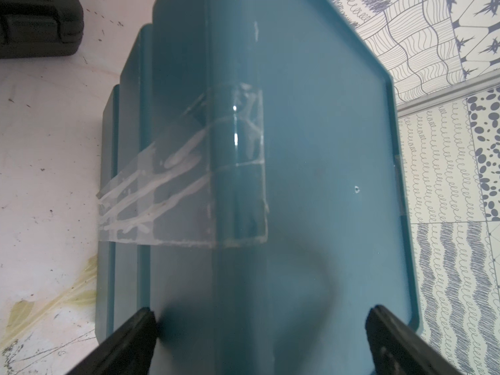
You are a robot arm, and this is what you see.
**Question:** Looking at the image, does the black case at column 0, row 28 sit to the right of the end effector? True or false?
**Answer:** False.

**Question:** How much up-down offset separates the black case from the TCP's approach line in the tool frame?
**Answer:** Moving 0.115 meters up aligns it.

**Question:** What forward advance puts the fingertips level with the black case?
**Answer:** About 0.130 meters.

